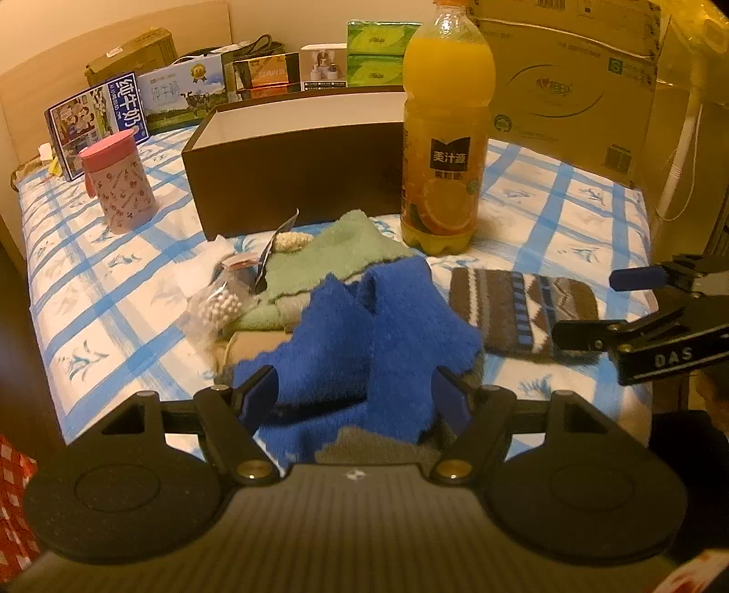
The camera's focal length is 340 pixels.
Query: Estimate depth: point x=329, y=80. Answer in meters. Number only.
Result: 0.717
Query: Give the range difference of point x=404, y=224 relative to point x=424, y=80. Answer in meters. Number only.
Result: 0.117
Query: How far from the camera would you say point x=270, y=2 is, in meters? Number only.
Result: 1.231
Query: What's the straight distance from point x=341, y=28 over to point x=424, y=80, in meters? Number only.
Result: 1.332
